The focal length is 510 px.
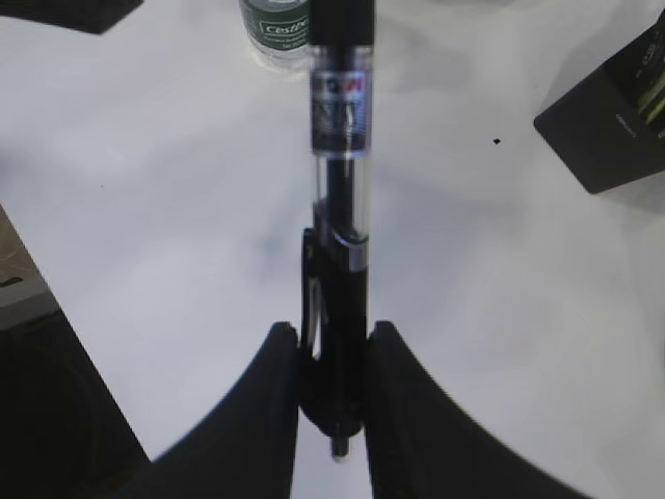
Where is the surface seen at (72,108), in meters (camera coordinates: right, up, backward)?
(-0.208, 0.096, -0.408)

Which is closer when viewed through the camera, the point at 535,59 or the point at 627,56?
the point at 627,56

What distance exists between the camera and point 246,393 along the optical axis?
86 millimetres

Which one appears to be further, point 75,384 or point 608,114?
point 75,384

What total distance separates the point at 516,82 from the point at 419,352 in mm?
225

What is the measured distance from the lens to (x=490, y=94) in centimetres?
40.6

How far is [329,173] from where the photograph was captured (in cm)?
10.0

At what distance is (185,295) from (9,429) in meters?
0.235

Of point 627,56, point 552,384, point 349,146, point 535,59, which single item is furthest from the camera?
point 535,59

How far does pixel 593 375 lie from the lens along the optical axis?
1.236ft

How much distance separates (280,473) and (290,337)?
0.032 metres

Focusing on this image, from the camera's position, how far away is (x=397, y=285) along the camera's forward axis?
1.265 ft

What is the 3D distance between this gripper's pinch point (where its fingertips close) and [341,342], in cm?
1.3

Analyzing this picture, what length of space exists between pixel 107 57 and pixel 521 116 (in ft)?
1.092

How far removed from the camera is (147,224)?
395 mm

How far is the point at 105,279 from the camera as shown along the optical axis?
1.279ft

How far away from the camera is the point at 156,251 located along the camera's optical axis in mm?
392

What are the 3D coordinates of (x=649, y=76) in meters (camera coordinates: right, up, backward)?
(0.200, 0.097, -0.325)

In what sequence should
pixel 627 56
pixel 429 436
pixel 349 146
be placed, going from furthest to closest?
pixel 627 56 > pixel 349 146 > pixel 429 436

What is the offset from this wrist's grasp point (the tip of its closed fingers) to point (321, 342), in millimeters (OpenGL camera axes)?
(-2, 1, 11)

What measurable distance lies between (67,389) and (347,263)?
463mm

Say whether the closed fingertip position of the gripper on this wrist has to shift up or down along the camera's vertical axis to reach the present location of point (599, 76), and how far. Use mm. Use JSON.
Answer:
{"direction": "up", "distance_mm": 117}

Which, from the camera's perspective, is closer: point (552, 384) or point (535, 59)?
point (552, 384)

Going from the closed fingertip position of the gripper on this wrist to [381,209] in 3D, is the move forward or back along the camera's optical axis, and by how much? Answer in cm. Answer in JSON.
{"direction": "forward", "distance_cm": 27.2}

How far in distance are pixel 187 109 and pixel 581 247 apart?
0.323 meters

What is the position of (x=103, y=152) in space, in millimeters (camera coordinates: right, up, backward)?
(-181, 61, -403)

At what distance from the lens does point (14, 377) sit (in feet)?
1.558
